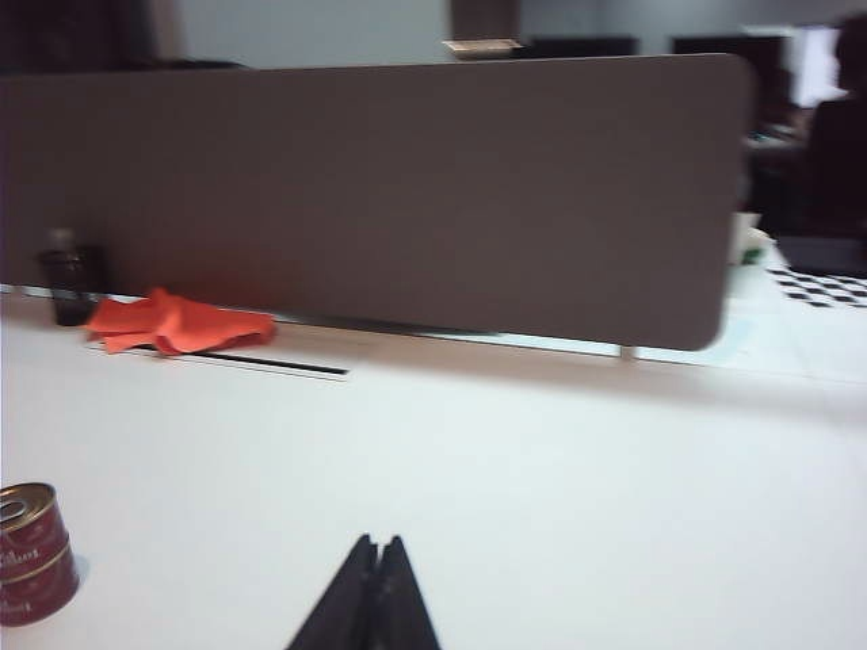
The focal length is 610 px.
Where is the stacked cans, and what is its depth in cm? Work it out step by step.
Location: (31, 551)
Edge pixels: (39, 482), (39, 619)
Apparent size = 619 - 482 = 137 px
True size ≈ 8.7 cm
Distance = focal length · true size / apparent size = 610 · 8.7 / 137 = 38.7 cm
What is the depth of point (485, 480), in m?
0.538
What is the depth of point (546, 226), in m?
0.736
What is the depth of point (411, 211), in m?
0.781
